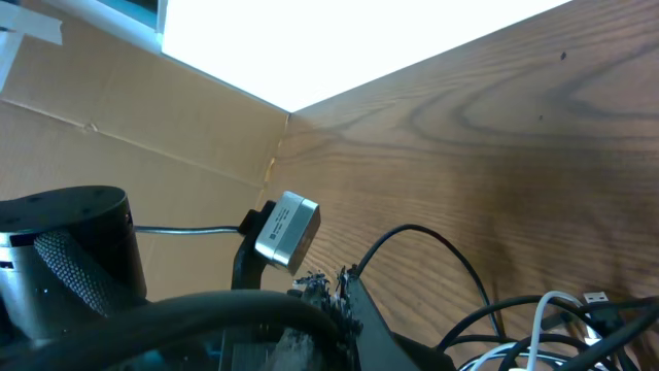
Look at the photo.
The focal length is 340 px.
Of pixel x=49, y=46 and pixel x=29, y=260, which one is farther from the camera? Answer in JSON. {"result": "pixel x=49, y=46"}
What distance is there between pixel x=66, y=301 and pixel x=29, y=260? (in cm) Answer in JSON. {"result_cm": 2.2}
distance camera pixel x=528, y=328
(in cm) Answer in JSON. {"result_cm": 25.6}
